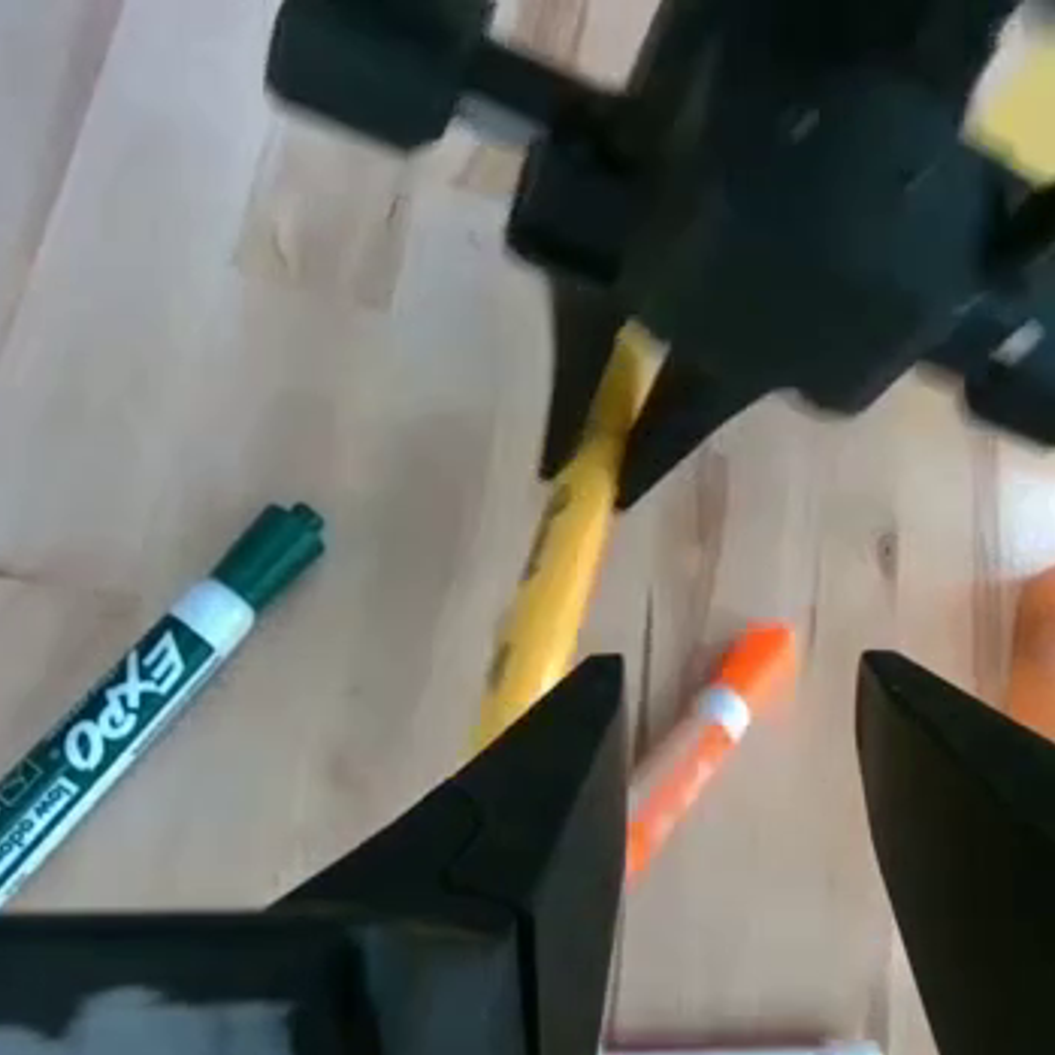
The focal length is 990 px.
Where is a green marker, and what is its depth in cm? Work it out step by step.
Pixel: (52, 787)
Edges: (85, 698), (141, 753)
Span in pixels = sqrt((141 - 85)**2 + (753 - 698)**2) = 78 px
Actual span ~ 1.7 cm
Depth = focal length * actual span / span in pixels = 990 * 1.7 / 78 = 21.6 cm
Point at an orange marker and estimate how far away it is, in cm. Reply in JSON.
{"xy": [678, 769], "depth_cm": 27.8}
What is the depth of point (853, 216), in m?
0.142
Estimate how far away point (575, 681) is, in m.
0.100
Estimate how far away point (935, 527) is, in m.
0.341
